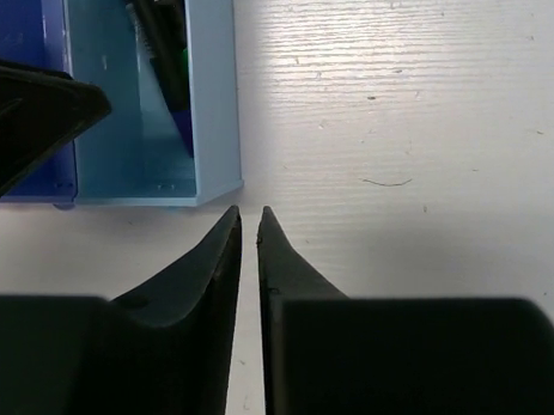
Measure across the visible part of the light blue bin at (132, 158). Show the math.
Real size ≈ 9.4 cm
Edges: (67, 47), (232, 37)
Size in the image = √((232 - 67)² + (47 - 37)²) = 165 px
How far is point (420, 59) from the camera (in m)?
0.272
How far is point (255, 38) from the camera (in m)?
0.297
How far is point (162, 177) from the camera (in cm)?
31.8
